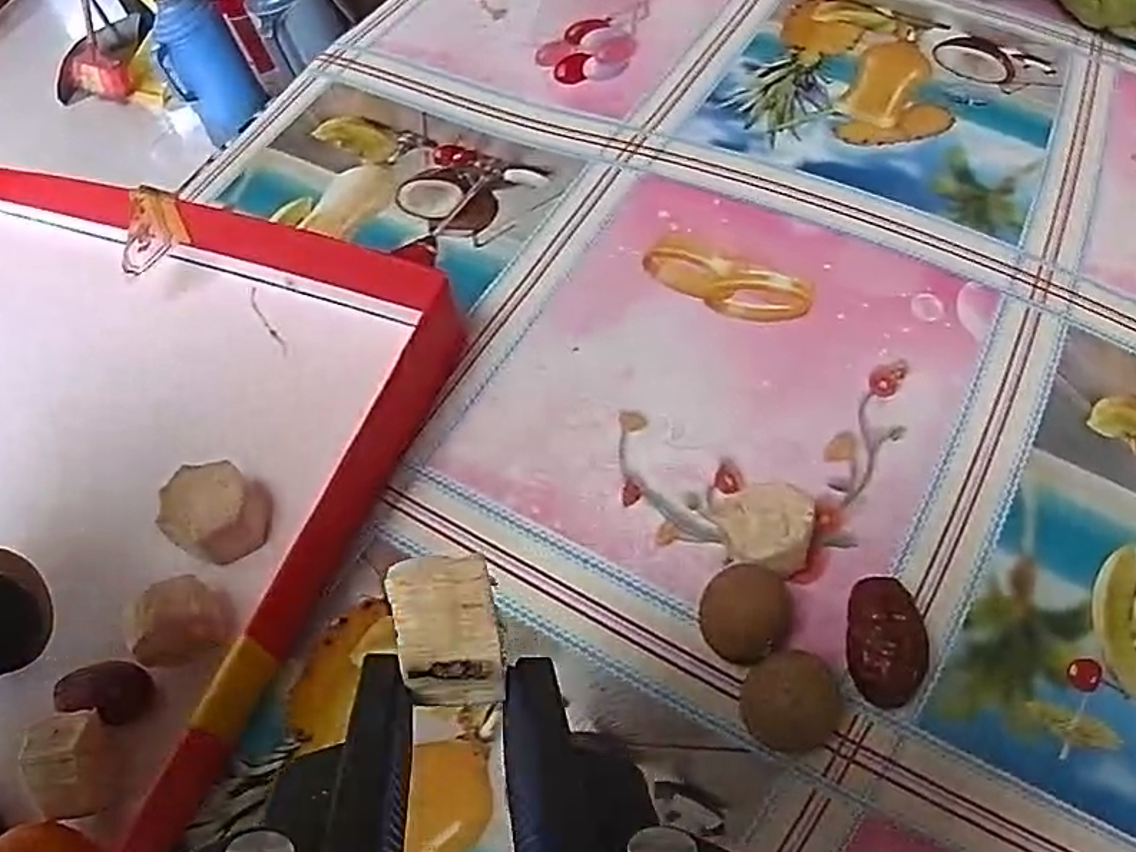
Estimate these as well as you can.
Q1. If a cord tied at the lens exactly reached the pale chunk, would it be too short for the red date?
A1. Yes.

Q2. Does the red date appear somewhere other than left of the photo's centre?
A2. Yes.

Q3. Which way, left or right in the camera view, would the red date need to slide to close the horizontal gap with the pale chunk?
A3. Left.

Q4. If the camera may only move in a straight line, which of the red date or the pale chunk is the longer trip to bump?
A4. The red date.

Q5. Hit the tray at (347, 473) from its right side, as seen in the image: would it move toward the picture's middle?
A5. No.

